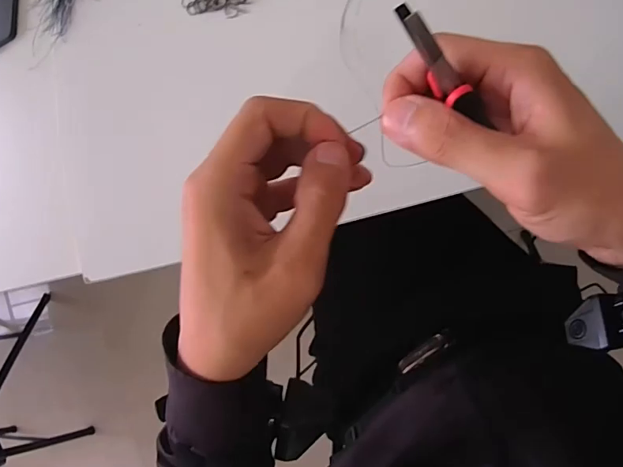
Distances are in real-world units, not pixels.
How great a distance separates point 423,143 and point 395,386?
13.01 inches

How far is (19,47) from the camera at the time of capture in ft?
1.375

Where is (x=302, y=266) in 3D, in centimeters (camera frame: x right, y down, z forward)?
(-0.4, 1.3, 19.6)

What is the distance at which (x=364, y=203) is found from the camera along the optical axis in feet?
1.151

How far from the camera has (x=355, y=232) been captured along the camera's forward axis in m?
0.510

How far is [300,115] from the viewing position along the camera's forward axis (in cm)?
20.7

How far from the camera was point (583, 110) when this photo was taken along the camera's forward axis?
0.536ft

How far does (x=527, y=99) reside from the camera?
0.170 metres

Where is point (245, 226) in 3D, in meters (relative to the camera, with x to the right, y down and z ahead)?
(-0.027, -0.002, 0.200)

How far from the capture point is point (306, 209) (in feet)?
0.642

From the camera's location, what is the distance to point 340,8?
34.3 centimetres

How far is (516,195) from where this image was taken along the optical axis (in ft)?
0.534

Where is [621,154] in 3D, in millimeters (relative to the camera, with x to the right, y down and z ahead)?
(121, -29, 160)

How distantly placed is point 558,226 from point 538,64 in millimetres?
65
